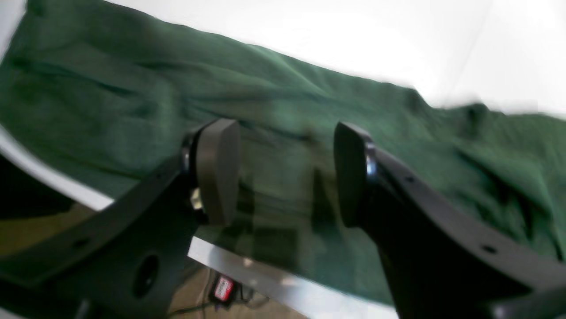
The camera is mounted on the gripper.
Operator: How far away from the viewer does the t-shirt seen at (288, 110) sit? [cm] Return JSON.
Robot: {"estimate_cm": 20.7}
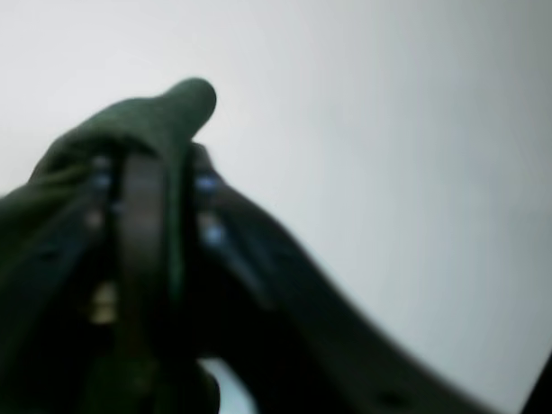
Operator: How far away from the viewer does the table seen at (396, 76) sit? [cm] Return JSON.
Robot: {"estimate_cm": 30.7}
